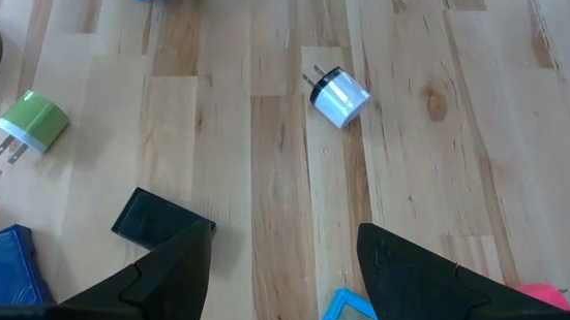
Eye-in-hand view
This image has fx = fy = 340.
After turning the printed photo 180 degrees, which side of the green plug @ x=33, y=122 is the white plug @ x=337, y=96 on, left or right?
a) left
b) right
a)
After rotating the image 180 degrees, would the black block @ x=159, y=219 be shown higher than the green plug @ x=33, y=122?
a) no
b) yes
b)
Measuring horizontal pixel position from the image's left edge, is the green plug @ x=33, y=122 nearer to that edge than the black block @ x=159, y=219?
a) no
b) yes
b)
